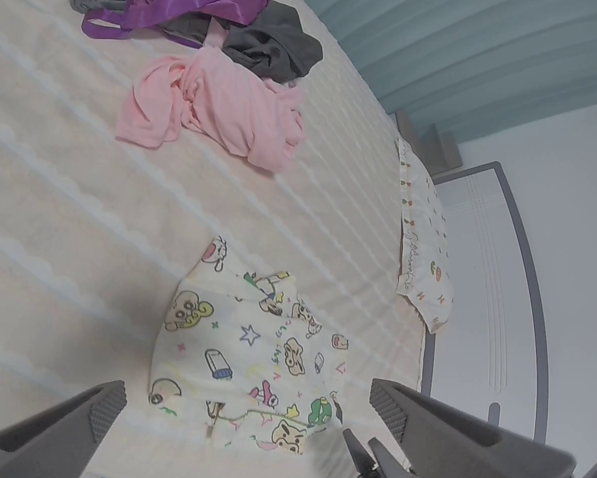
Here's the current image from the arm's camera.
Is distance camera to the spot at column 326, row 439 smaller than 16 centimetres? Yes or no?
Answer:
no
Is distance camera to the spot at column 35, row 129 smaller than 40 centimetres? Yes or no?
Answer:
yes
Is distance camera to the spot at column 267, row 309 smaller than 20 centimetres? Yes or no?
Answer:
no
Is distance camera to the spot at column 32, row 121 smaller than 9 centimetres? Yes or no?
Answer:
no
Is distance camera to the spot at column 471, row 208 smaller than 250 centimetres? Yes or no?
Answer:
yes
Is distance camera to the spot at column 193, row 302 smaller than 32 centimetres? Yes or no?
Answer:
yes
